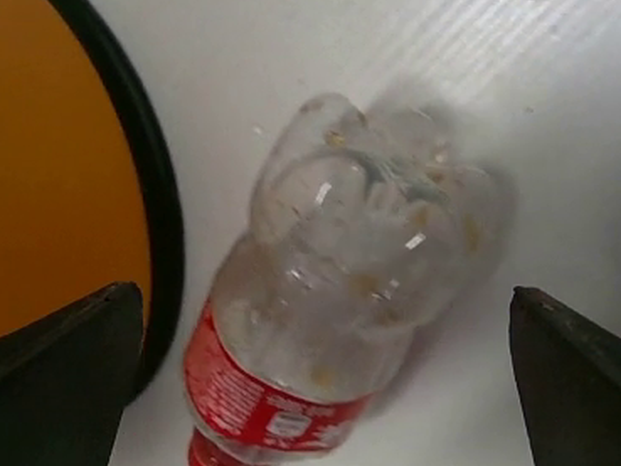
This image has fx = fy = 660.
Input: Does the TCP fall short of the bottle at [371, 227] after 3cm along its heading?
Output: No.
Input: Which direction and how far sideways to align the fingertips with the bottle? Tell me briefly.
Output: Just about 1.1cm to the right.
